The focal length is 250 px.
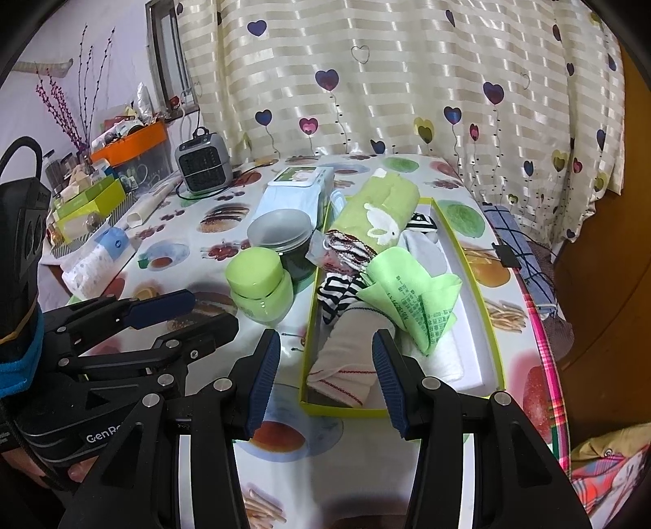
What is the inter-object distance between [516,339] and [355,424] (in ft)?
0.575

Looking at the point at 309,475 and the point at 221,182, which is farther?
the point at 221,182

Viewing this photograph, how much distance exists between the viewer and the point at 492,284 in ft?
0.797

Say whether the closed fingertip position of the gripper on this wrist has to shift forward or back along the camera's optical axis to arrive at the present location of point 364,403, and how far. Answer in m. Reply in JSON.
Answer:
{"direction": "forward", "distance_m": 0.033}

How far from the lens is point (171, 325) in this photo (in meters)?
0.247

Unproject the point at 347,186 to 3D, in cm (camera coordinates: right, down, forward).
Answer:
(4.5, -16.2, 45.0)

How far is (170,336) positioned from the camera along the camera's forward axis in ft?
0.354

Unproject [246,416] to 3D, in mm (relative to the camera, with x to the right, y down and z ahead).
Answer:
(-24, 45, 67)

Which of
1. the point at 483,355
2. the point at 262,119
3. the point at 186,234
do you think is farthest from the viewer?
the point at 262,119

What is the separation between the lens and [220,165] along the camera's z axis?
1.539 feet

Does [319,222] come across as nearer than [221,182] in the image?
Yes

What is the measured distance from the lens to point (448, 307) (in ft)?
0.542

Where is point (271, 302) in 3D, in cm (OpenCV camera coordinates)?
(-4.6, 2.6, 21.7)

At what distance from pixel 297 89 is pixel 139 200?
22.69 inches

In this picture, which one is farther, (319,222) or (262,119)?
(262,119)

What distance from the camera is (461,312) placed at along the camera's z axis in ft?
0.720

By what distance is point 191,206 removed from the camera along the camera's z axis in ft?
1.559

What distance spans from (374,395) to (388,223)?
5.69 inches

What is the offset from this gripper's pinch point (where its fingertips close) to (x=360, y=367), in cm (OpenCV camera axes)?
(2.2, 2.4, 2.3)

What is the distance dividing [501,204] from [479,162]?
0.532 feet

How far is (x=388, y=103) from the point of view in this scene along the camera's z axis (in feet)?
1.692

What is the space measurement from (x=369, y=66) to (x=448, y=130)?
0.251m

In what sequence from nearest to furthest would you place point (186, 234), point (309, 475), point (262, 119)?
point (309, 475) → point (186, 234) → point (262, 119)

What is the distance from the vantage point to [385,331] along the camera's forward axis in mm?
114

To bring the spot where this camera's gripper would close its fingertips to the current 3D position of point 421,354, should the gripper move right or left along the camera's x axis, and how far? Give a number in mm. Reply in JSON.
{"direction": "right", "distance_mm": 71}

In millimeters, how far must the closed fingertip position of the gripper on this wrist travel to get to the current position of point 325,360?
37

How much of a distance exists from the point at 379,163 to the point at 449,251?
1.152 ft
